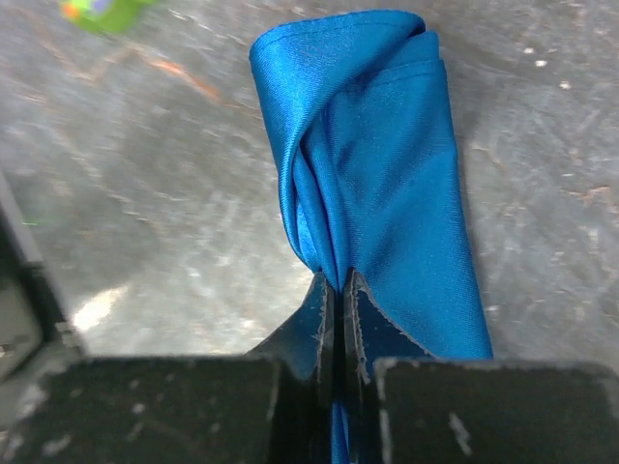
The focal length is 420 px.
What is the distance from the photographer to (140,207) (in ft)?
0.839

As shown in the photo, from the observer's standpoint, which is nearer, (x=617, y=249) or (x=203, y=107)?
(x=617, y=249)

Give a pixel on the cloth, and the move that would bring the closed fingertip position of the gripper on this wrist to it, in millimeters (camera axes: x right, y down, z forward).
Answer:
(372,145), offset (12, -50, 8)

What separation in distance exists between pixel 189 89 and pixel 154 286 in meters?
0.114

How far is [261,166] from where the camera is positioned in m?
0.220

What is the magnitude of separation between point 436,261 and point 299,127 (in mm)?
74

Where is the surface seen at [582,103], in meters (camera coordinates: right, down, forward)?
(0.109, -0.051, 0.156)

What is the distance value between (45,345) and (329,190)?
23.6 cm

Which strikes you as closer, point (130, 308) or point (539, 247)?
point (539, 247)

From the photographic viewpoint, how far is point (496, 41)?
0.563 feet

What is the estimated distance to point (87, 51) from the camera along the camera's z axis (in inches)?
11.11

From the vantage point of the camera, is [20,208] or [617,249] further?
[20,208]

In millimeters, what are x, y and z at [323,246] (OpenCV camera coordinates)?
(5, 5, 137)

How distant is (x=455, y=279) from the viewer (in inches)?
6.34

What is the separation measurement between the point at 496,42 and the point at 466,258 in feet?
0.308

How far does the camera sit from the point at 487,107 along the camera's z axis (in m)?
0.172

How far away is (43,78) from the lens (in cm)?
30.0

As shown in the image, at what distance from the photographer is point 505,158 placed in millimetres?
168
